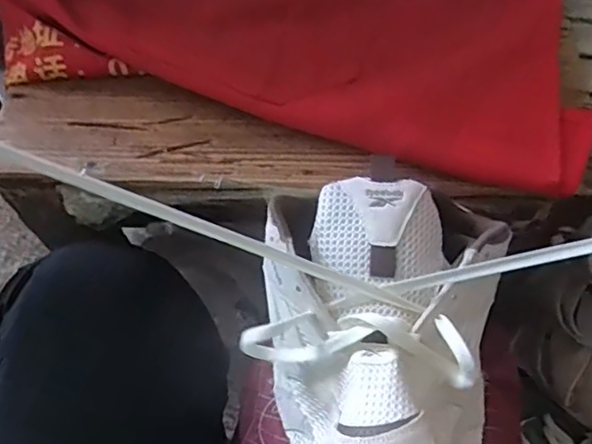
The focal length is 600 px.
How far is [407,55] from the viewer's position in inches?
17.35

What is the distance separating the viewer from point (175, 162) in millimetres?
421

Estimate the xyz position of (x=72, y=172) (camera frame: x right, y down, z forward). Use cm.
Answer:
(-15.0, -3.2, 41.7)

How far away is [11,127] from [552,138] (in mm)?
372

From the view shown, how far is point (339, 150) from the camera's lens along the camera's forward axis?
421 millimetres

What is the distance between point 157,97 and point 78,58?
0.058 m

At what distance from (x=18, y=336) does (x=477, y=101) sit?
0.350 meters

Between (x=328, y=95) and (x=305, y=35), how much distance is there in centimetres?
5.5

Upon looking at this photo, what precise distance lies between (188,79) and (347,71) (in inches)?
4.35

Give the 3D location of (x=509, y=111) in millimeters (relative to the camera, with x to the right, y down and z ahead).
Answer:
(147, -76, 413)

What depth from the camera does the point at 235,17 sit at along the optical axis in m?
0.448

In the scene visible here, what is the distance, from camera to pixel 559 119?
40.3 centimetres

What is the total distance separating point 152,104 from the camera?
0.441 metres

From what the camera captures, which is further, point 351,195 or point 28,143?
point 28,143

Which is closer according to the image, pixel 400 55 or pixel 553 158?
pixel 553 158

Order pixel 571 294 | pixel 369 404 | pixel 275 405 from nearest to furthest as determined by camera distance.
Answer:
pixel 369 404 < pixel 275 405 < pixel 571 294

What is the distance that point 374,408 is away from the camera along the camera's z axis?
310 millimetres

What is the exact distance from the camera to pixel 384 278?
34.7 cm

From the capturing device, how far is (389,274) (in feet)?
1.146

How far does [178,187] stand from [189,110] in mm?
60

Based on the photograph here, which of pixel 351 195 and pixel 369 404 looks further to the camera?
pixel 351 195

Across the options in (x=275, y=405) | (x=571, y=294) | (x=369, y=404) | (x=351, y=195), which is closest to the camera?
(x=369, y=404)

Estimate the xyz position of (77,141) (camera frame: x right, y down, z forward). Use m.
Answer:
(-0.150, -0.055, 0.430)
